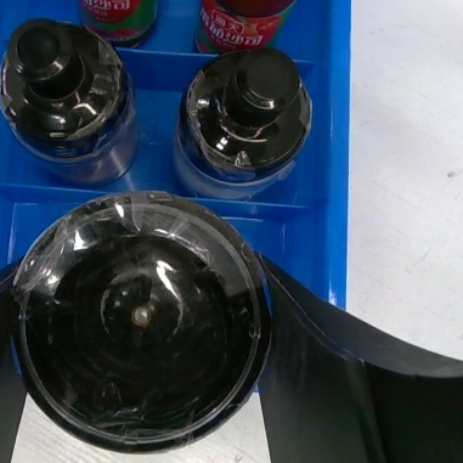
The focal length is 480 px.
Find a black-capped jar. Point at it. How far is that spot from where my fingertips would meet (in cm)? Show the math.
Where the fingertips would meet: at (146, 265), depth ≈ 14.9 cm
Black-capped jar: at (65, 90), depth ≈ 19.4 cm
Forward = object depth - fingertip depth = 19.4 - 14.9 = 4.5 cm
Right of the fingertips ≈ -3.5 cm
Down from the fingertips ≈ -6.6 cm
Straight-line distance = √(forward² + right² + down²) = √(4.5² + (-3.5)² + (-6.6)²) = 8.7 cm
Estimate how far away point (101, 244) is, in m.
0.122
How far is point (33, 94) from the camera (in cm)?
19.7
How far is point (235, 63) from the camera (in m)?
0.202
